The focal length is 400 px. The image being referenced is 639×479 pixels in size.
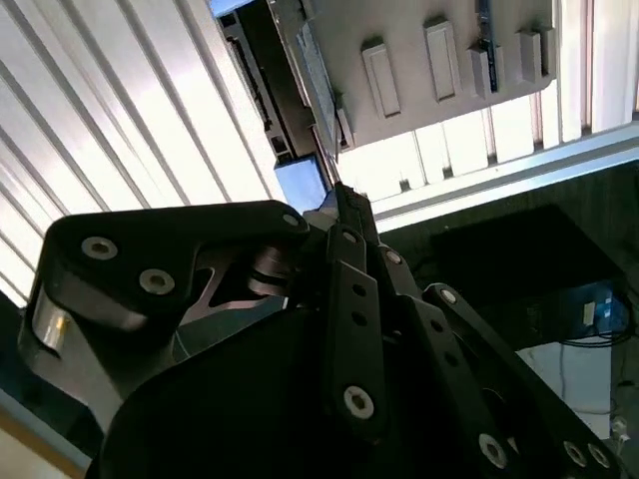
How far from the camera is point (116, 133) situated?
1.118 feet

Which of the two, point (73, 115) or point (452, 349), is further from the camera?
point (73, 115)

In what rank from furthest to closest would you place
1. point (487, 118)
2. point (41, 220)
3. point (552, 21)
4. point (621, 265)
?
1. point (621, 265)
2. point (41, 220)
3. point (487, 118)
4. point (552, 21)

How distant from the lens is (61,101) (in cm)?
32.5

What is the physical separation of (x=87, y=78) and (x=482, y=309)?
1014 millimetres

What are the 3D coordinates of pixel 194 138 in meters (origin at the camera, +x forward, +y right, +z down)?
(0.343, -0.108, -0.085)

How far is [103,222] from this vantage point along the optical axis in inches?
3.26

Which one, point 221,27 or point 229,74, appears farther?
point 229,74

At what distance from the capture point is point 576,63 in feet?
0.991

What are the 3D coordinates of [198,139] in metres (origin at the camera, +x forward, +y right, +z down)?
(0.343, -0.104, -0.084)

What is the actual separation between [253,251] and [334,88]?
236 millimetres

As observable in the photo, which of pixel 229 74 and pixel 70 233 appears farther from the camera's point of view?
pixel 229 74

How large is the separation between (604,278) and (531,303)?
0.175 meters

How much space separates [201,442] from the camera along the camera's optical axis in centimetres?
5.7

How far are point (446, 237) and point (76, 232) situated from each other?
1350 mm

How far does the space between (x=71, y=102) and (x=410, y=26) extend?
0.279 m

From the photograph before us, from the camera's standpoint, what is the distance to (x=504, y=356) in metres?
0.104

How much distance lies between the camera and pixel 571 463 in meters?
0.078

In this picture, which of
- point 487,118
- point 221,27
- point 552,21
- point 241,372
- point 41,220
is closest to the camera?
point 241,372

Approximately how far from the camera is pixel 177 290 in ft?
0.254

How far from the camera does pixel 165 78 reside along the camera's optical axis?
315mm

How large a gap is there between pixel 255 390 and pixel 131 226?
45 millimetres

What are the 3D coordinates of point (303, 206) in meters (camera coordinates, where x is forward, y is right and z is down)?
(0.197, -0.008, -0.015)
